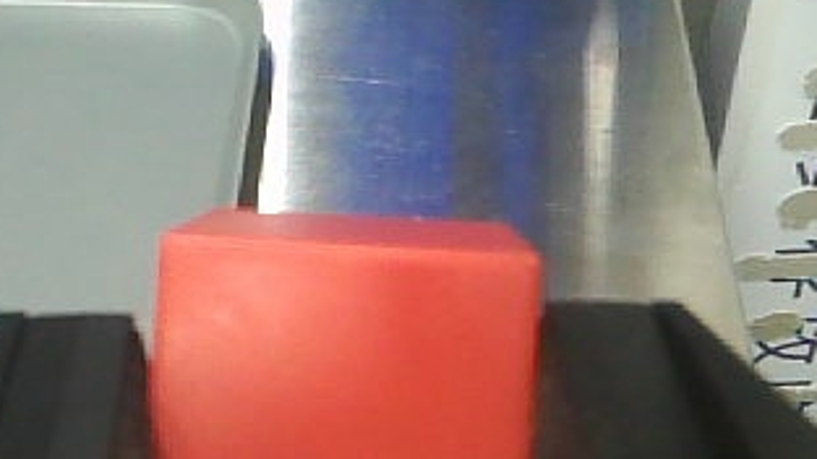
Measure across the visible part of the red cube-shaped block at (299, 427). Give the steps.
Physical size ≈ 3.1 cm
Edge pixels: (153, 422), (528, 437)
Size in the image = √((528 − 153)² + (437 − 422)²) = 375 px
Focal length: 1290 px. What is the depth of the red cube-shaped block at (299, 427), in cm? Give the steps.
Distance = focal length × physical size / size in the image = 1290 × 3.1 / 375 = 10.7 cm
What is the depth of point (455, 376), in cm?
10.5
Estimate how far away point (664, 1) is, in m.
0.44
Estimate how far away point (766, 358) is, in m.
1.13
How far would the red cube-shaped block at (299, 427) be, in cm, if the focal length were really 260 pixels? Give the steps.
Distance = focal length × physical size / size in the image = 260 × 3.1 / 375 = 2.1 cm
